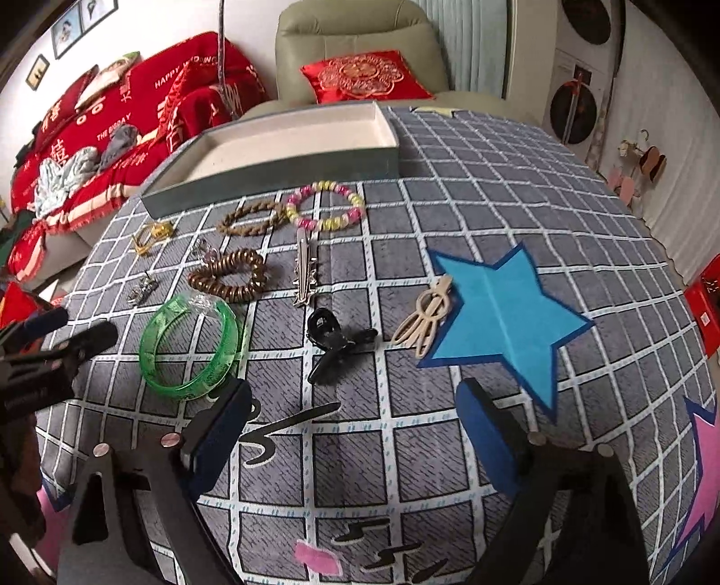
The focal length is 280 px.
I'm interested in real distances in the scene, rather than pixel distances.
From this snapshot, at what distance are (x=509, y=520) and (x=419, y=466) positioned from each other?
7.8 centimetres

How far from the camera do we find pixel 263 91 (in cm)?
115.4

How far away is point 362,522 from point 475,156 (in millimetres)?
368

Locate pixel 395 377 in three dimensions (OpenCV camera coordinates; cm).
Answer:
(2.3, 3.6, 14.0)

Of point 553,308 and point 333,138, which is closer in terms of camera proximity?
point 553,308

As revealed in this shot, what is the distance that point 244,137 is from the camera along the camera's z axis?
368 millimetres

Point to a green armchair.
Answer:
(356,48)

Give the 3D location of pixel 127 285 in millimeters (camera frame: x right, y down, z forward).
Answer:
(-215, -21, 200)

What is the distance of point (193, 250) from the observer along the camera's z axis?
0.695ft

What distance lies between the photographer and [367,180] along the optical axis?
0.249 metres

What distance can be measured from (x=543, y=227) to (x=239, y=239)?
0.882 ft

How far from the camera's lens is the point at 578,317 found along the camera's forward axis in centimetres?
14.8

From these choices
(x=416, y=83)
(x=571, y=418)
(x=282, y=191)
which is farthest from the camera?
(x=416, y=83)

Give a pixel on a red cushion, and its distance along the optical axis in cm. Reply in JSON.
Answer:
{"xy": [360, 79], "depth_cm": 71.8}

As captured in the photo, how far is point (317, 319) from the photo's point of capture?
13.9cm

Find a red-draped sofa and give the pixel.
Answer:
(113, 131)

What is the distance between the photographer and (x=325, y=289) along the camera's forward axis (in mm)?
176

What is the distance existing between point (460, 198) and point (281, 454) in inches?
9.54

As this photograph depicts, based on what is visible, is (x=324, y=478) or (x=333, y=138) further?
(x=333, y=138)

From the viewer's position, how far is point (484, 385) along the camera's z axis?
132 mm
